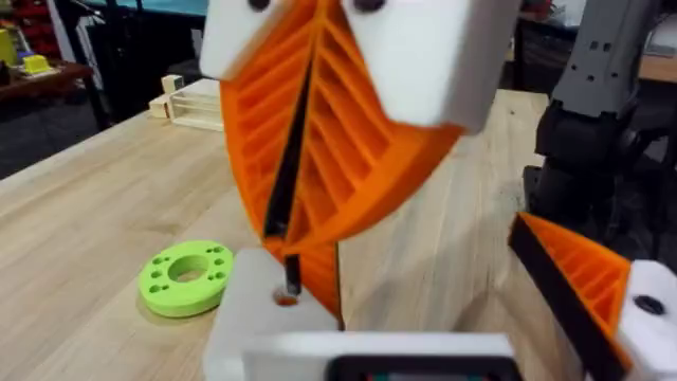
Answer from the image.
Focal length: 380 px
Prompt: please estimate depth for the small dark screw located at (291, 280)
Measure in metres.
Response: Around 0.132 m.

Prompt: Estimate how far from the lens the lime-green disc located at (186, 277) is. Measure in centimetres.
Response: Around 38.4 cm.

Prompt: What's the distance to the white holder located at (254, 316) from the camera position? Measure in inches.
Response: Around 5.2 in.

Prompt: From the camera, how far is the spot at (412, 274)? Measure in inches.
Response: Around 15.5 in.

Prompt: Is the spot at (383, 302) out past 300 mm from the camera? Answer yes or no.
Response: Yes.

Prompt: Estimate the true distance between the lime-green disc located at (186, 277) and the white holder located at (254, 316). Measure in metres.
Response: Around 0.283 m.

